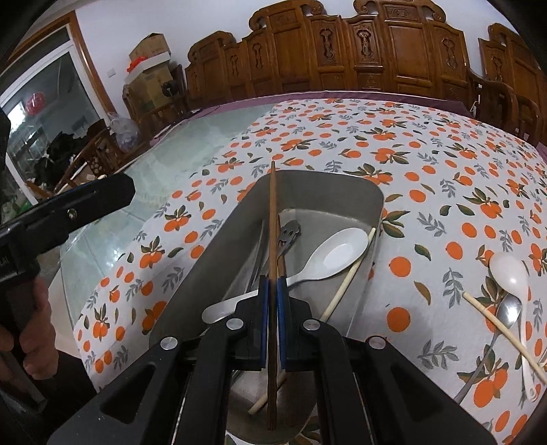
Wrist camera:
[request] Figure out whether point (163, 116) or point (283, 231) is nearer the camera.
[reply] point (283, 231)
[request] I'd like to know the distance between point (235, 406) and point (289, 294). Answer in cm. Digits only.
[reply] 10.8
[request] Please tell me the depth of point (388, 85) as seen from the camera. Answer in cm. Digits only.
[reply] 78.0
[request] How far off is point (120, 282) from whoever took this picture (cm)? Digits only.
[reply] 24.4
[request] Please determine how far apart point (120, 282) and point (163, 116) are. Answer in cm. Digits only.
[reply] 171.2
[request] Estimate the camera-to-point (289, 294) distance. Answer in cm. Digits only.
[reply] 17.5
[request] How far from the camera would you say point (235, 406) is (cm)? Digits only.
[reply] 11.9
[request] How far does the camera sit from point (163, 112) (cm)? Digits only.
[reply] 140.0
